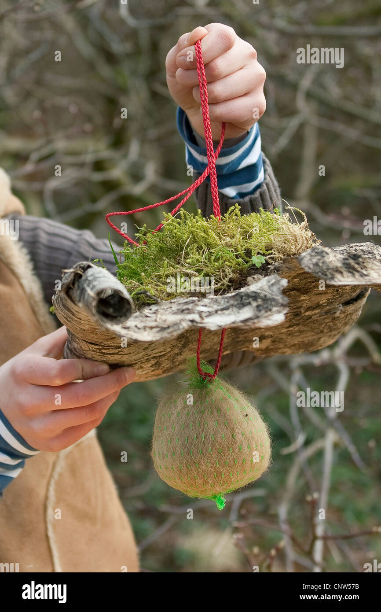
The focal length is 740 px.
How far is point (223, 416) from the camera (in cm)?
53.4
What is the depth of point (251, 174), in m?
0.590
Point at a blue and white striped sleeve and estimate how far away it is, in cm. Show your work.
Position in the image: (228, 160)
Edge pixels: (177, 127), (261, 181)
Apparent size = sqrt((261 - 177)^2 + (181 - 127)^2) = 100 px
Physical size: about 8.0 cm
Distance from the camera = focal length * physical size / apparent size = 740 * 8.0 / 100 = 59.2 cm
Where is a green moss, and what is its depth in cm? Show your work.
Position in the image: (208, 252)
Edge pixels: (117, 272), (309, 230)
Apparent size = sqrt((309 - 117)^2 + (272 - 230)^2) = 197 px
Physical size: about 13.1 cm
Distance from the camera = focal length * physical size / apparent size = 740 * 13.1 / 197 = 49.2 cm
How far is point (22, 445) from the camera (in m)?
0.565
